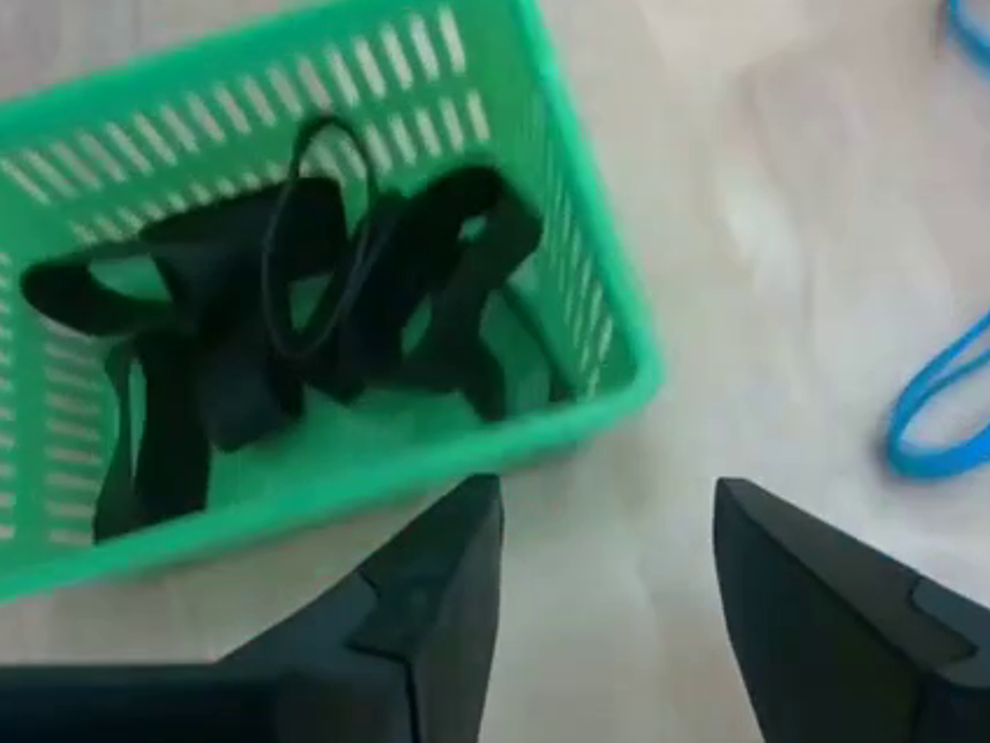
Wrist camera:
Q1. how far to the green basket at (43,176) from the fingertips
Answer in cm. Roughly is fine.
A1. about 17 centimetres

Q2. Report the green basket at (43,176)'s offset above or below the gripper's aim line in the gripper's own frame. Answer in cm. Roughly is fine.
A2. 4 centimetres up

